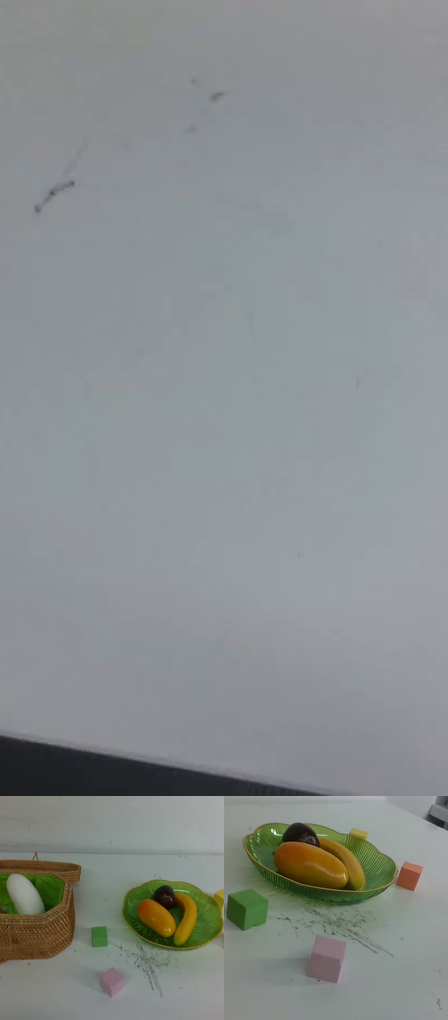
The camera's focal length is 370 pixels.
How far from the camera would you say the green ribbed plate at (378,867) is? 0.659 metres
How far from the camera would you say the dark mangosteen at (300,834) is? 0.612 metres
How far from the camera would you say the mango at (310,864) is? 0.551 metres
